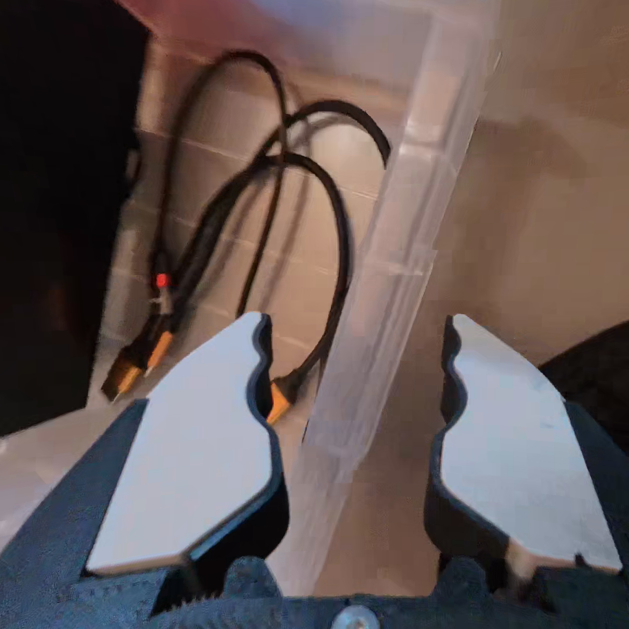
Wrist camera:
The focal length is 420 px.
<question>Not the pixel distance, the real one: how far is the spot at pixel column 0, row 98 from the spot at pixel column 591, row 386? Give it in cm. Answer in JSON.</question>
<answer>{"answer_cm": 21.5}</answer>
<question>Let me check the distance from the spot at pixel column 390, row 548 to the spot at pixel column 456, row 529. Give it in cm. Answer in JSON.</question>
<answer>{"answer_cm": 13.7}</answer>
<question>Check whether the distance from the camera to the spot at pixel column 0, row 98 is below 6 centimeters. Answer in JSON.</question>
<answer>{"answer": false}</answer>
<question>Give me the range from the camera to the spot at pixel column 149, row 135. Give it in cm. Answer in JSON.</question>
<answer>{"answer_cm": 21.6}</answer>
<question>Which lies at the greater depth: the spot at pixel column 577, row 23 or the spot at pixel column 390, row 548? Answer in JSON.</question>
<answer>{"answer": "spot at pixel column 390, row 548"}</answer>
